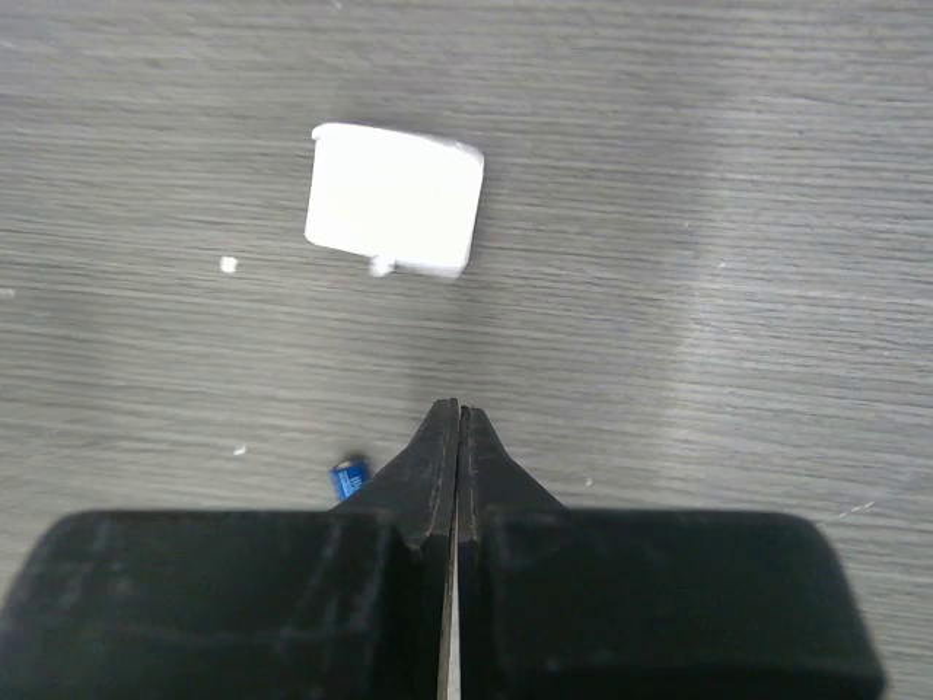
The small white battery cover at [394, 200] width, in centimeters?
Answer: 5.0cm
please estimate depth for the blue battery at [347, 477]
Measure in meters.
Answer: 0.182m
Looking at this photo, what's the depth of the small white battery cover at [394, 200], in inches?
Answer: 6.7in
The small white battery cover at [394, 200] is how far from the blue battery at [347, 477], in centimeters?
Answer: 8.8cm
